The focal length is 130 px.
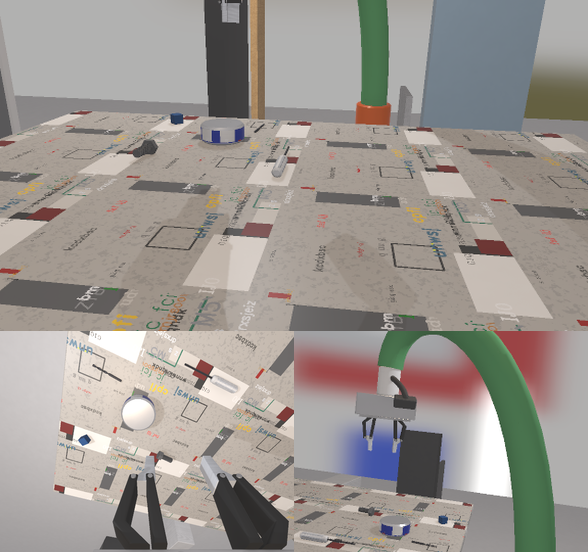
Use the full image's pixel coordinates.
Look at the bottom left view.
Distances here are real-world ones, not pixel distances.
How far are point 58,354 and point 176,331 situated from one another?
1.140 m

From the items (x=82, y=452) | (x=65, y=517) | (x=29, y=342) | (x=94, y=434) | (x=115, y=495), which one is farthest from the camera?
(x=65, y=517)

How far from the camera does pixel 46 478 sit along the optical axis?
169.4 centimetres

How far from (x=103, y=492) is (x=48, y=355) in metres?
1.151

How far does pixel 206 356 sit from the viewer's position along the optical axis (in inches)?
11.51

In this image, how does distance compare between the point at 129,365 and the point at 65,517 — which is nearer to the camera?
the point at 129,365

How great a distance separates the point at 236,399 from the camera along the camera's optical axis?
0.341 metres

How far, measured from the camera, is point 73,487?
0.503 m

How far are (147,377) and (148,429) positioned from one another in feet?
0.437

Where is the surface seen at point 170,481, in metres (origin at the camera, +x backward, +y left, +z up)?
(-0.492, -0.087, -0.148)

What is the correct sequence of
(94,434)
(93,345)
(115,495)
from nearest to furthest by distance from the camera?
1. (93,345)
2. (94,434)
3. (115,495)

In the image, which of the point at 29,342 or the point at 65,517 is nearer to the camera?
the point at 29,342

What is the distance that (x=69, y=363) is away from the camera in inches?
11.67

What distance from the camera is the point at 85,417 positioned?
14.24 inches

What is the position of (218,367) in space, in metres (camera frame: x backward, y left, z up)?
(-0.304, -0.163, 0.167)

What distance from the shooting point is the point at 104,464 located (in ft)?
1.465

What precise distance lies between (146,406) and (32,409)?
1428mm

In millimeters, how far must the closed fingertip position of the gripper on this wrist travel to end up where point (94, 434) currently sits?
303

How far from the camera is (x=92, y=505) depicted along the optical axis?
1.991 meters

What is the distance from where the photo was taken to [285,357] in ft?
0.969

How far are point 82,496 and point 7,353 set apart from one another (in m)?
1.288

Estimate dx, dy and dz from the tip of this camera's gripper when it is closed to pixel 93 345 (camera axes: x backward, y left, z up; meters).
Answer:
(-0.126, 0.147, 0.226)

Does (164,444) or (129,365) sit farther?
(164,444)

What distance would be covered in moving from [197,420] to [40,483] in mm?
2136

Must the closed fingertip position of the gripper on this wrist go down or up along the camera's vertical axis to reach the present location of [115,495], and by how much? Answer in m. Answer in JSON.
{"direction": "down", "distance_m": 0.187}

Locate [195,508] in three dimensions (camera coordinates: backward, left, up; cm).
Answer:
(-57.9, -20.8, -28.9)
